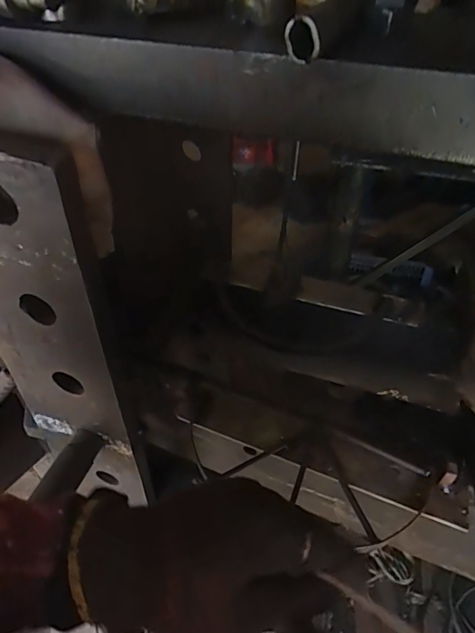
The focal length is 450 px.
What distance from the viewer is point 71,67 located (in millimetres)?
291

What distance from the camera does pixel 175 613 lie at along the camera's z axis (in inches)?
9.52

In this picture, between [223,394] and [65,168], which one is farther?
[223,394]

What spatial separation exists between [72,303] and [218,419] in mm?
185

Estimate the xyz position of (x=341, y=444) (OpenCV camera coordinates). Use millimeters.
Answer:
(96, 118, 413)

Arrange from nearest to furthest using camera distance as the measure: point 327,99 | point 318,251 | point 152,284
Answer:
point 327,99 → point 152,284 → point 318,251

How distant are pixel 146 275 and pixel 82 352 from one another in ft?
0.793

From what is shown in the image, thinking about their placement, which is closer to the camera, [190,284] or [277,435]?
[277,435]

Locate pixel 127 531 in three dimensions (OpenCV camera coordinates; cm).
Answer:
(-6.4, 12.6, 26.1)

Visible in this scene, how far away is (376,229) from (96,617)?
1.946 meters

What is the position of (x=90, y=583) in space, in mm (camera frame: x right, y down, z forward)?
(-78, 142, 238)

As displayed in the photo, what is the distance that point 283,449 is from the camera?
0.419 metres

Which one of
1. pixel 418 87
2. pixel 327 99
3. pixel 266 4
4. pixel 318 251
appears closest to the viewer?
pixel 418 87

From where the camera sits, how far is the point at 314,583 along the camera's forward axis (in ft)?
0.842

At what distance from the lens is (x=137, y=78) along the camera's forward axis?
0.286m

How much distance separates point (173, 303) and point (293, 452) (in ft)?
1.008

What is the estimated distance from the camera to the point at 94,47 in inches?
11.09

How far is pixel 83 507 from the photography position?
261 millimetres

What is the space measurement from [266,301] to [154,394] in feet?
0.615

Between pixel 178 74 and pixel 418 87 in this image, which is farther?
pixel 178 74

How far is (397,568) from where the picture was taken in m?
0.839

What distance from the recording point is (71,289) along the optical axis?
0.322 meters
